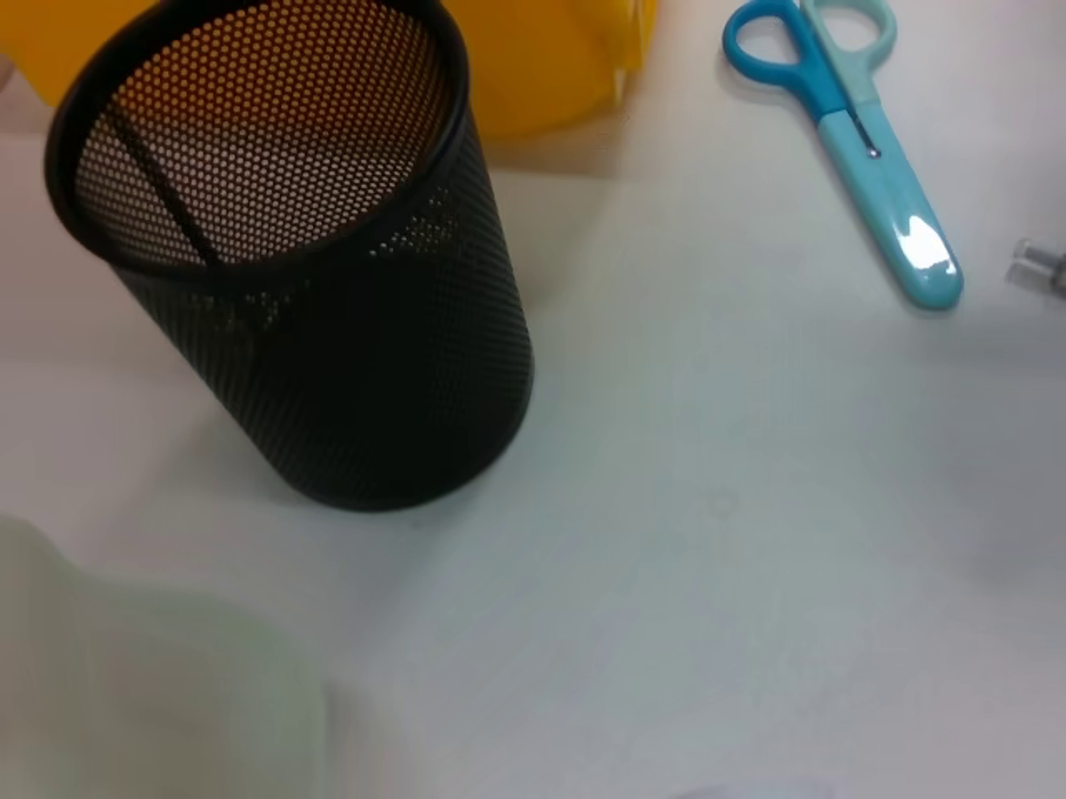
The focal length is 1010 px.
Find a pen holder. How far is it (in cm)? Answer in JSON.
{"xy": [268, 162], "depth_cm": 24.4}
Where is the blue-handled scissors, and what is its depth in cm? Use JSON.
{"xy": [830, 79], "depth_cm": 30.7}
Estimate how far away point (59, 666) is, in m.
0.212
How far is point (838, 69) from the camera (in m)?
0.308
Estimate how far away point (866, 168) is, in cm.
28.9
